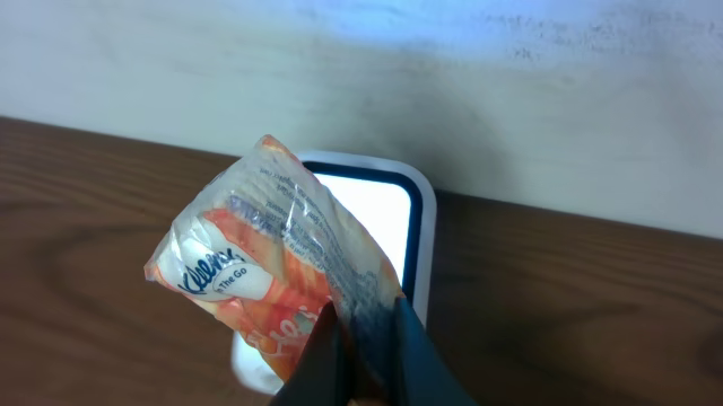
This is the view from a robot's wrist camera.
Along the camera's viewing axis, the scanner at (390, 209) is 0.181 m out.
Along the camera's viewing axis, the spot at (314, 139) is 0.263 m out.
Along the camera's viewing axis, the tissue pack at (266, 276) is 0.080 m out.
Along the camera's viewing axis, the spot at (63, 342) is 0.212 m out.
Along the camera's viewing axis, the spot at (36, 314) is 0.219 m out.
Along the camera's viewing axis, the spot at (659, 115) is 0.194 m out.
